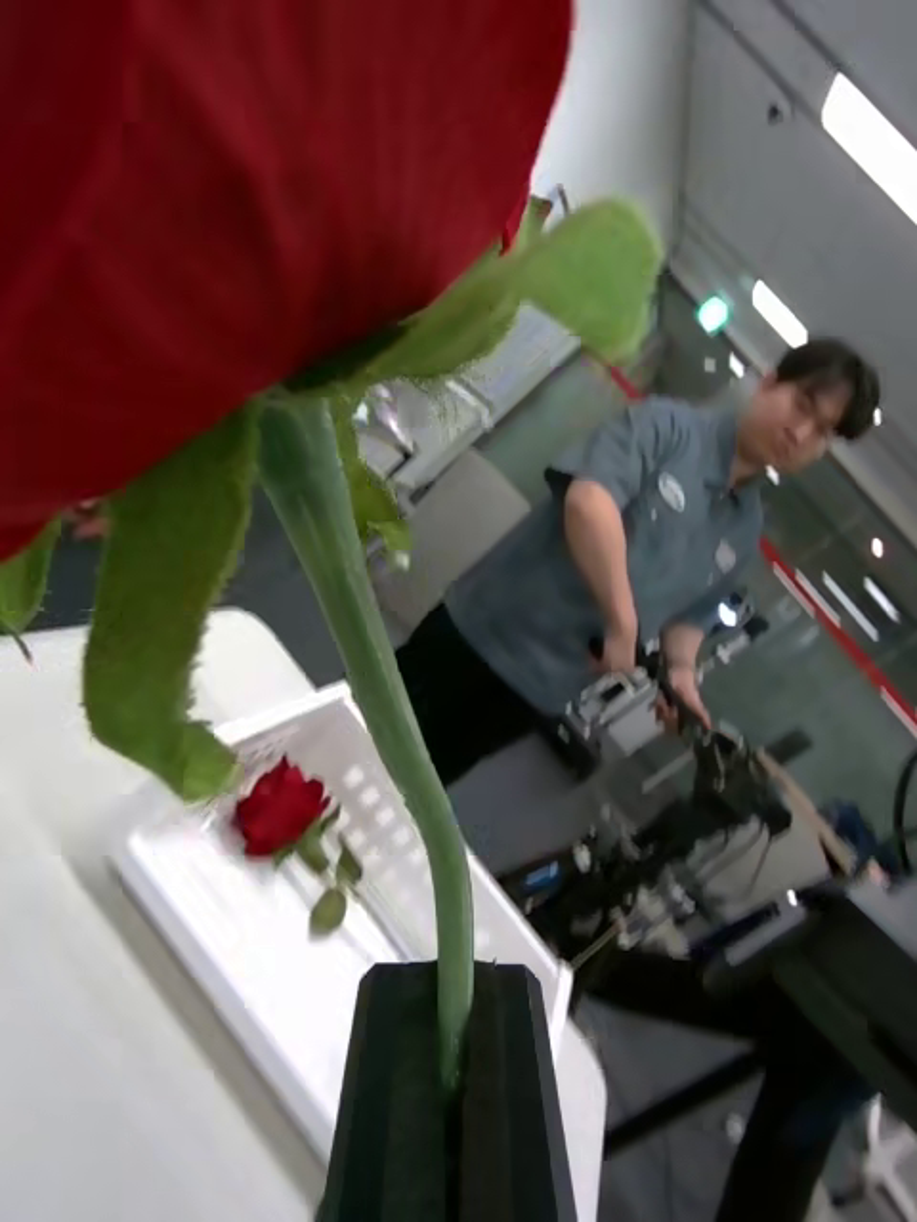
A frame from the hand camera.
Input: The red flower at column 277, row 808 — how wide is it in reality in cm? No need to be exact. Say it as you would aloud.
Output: Seven centimetres.
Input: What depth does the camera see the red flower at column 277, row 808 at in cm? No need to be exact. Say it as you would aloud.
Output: Sixty-three centimetres.
